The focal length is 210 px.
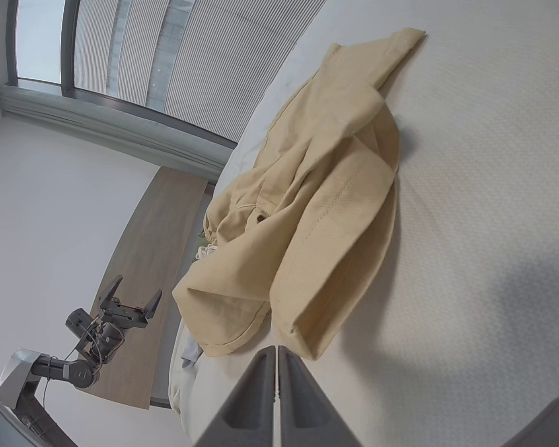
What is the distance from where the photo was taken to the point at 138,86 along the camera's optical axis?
4.038 feet

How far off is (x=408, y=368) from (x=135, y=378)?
3.776 feet

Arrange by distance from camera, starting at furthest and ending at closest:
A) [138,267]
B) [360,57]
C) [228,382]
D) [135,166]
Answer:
[135,166], [138,267], [228,382], [360,57]

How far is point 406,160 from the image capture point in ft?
0.355

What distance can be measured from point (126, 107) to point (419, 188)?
198.4cm

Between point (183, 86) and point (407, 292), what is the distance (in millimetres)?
1774

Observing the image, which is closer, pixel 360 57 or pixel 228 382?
pixel 360 57

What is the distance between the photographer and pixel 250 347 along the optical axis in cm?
20.8

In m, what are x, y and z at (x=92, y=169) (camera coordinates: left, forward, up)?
(1.392, 1.190, 0.432)

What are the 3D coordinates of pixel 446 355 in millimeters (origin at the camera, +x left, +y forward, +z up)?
(-65, 56, -49)

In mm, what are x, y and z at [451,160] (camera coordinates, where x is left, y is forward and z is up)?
(-83, 81, 32)

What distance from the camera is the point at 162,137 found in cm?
132.7

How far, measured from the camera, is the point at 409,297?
0.268 ft

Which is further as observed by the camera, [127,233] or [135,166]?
[135,166]

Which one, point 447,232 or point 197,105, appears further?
point 197,105

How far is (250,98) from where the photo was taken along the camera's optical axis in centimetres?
138.6

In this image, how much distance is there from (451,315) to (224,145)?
1652 millimetres

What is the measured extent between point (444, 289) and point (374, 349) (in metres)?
0.045

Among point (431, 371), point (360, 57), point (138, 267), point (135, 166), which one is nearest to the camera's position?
point (431, 371)

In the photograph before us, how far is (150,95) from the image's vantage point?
131.1cm

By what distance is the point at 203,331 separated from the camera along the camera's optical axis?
0.679ft

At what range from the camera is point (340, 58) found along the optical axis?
0.242m
